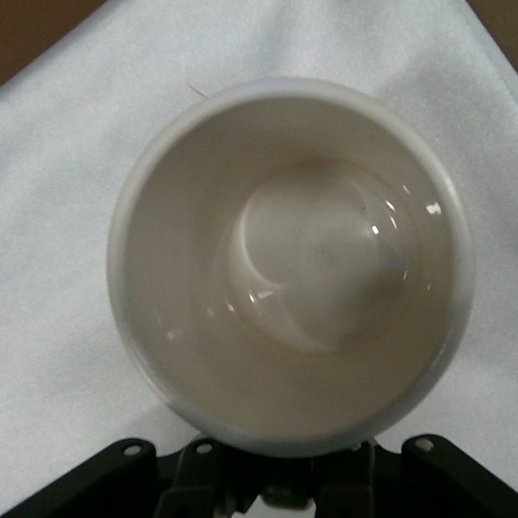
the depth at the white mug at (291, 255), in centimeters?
~16.9 centimeters
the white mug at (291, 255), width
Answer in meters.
~0.090 meters
